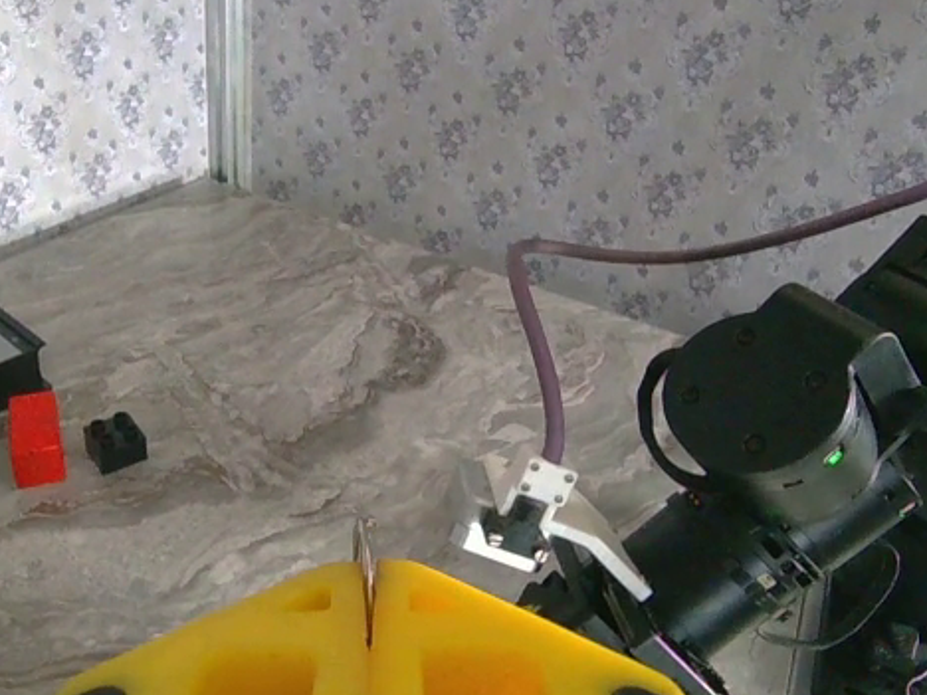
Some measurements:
- The small black cube — depth, in mm? A rough figure will do. Don't use digits.
- five hundred four millimetres
- How far past the fingertips, in the pointing direction, is the small red block seen at (38, 464), in mm? A rough figure will do. Don't use digits.
- three hundred twenty-six millimetres
- lateral offset of the small black cube from the gripper fingers, in mm? A rough figure will do. Don't use digits.
- left: one hundred sixty-one millimetres
- I need to line up with the small red block seen at (38, 464). How far sideways, in mm? A rough figure will do. Don't use digits.
- left: two hundred two millimetres
